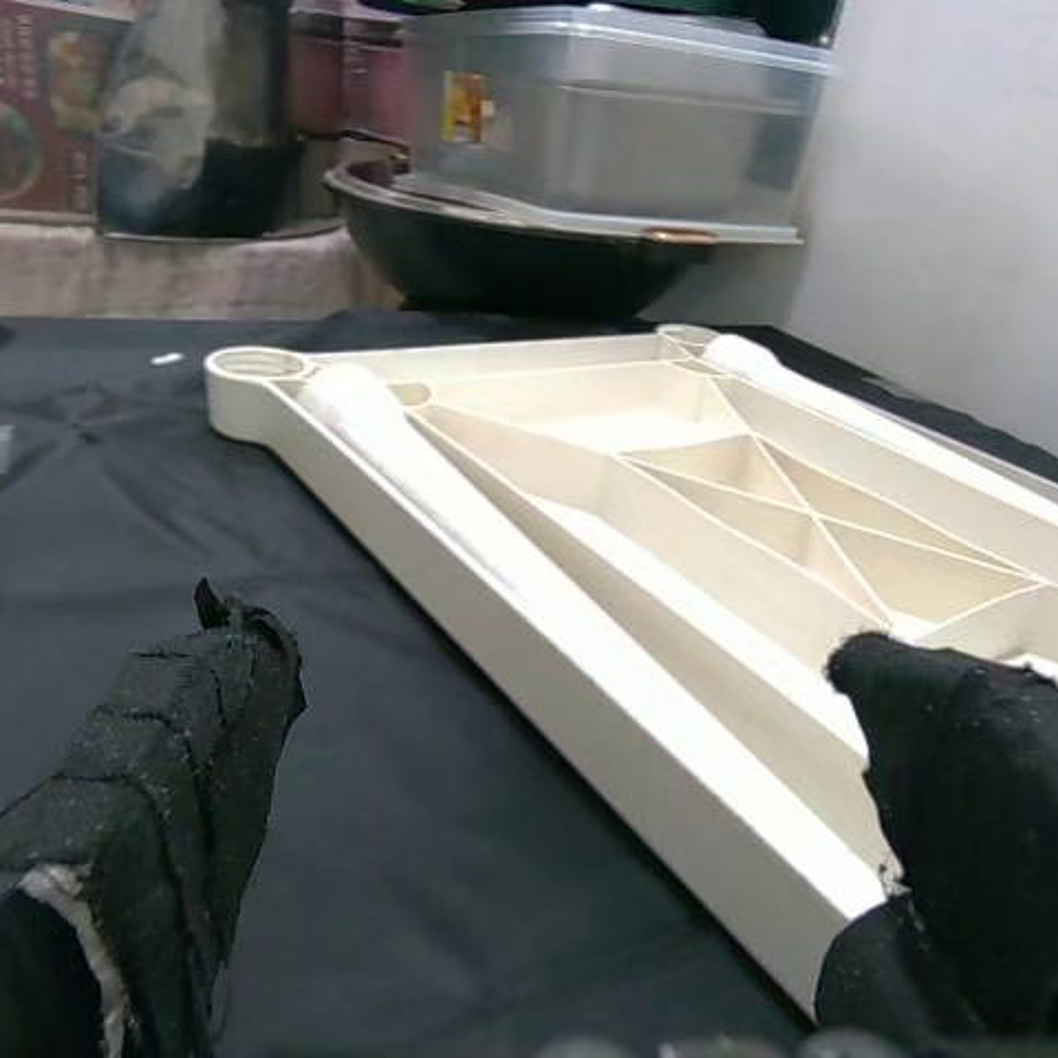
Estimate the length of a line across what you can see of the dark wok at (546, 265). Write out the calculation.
Actual size ~ 26.0 cm
Edge pixels: (344, 224), (663, 290)
Size in the image = sqrt((663 - 344)**2 + (290 - 224)**2) = 326 px
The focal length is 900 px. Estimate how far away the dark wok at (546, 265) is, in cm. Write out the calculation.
Distance from the camera = focal length * actual size / size in the image = 900 * 26.0 / 326 = 71.8 cm
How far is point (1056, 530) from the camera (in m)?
0.372
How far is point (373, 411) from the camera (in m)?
0.387
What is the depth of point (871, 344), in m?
0.703
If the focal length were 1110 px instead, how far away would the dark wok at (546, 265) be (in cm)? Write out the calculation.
Distance from the camera = focal length * actual size / size in the image = 1110 * 26.0 / 326 = 88.5 cm
